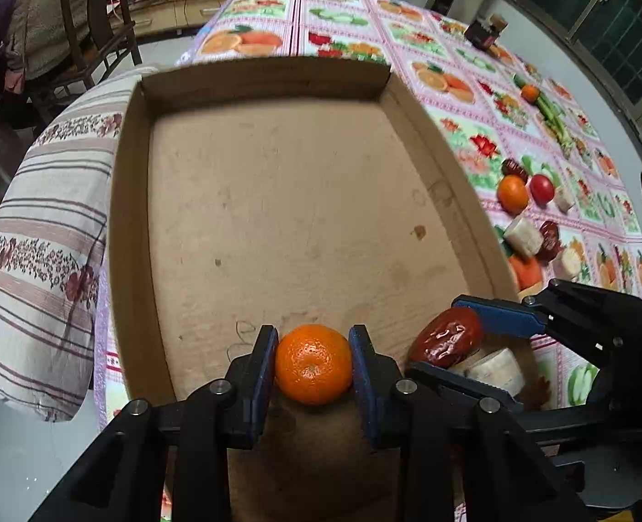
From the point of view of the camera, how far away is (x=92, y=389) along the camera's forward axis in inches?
12.10

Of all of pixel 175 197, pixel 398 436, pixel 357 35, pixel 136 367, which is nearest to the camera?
pixel 398 436

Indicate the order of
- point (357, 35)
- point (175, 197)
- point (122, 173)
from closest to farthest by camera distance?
point (122, 173) < point (175, 197) < point (357, 35)

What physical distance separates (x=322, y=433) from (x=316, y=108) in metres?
0.225

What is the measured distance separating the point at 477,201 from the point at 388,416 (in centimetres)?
15.3

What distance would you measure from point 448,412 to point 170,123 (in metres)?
0.231

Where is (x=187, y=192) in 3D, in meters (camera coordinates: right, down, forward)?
(-0.081, -0.042, 0.154)

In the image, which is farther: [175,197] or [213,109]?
[213,109]

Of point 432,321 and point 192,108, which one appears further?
point 192,108

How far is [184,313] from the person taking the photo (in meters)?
0.132

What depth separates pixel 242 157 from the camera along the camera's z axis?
0.171m

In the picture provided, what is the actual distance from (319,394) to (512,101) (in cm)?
47.1

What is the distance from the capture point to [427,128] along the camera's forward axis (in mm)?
187

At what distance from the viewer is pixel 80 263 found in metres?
0.306

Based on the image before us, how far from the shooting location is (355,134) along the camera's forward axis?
20.2cm

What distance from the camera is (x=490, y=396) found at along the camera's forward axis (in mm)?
91

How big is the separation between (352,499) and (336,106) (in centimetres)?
28.0

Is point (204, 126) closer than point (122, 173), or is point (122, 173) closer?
point (122, 173)

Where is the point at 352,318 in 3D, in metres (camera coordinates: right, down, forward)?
(0.018, 0.032, 0.152)

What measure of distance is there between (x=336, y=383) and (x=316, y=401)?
0.012m

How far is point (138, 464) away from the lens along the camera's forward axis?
42 mm

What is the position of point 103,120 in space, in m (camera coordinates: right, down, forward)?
(-0.419, -0.273, 0.371)

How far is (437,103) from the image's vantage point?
0.823 feet
